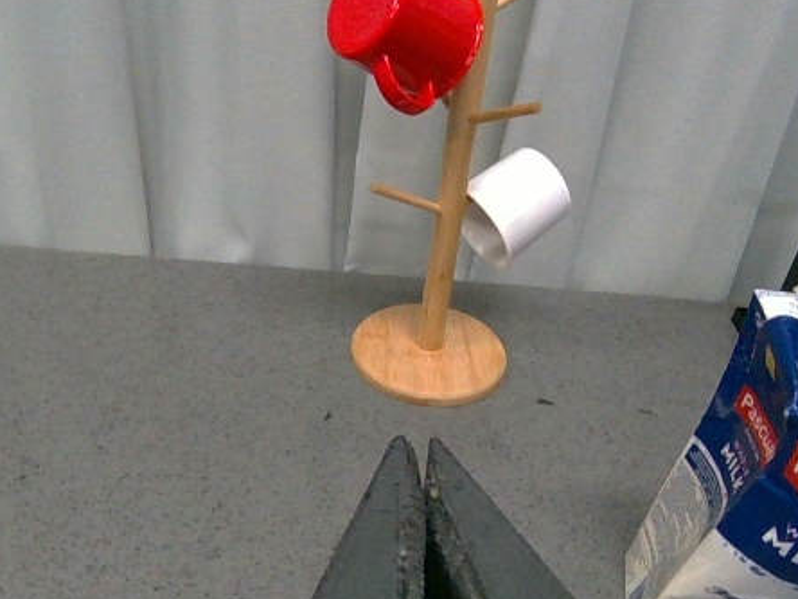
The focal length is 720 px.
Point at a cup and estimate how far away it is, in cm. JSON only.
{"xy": [518, 198], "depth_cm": 52.0}
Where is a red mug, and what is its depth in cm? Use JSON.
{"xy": [407, 24], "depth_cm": 40.4}
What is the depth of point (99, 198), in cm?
69.8
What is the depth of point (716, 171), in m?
0.651
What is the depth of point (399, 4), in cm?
39.6
